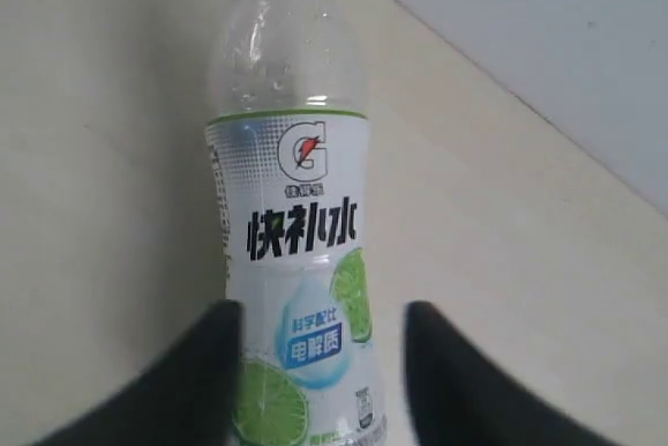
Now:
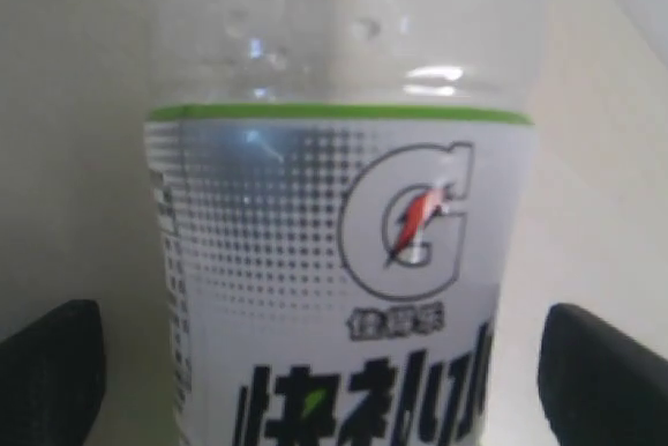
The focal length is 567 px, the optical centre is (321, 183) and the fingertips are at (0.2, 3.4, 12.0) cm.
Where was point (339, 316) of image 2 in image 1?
[281, 188]
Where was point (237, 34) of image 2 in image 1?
[236, 90]
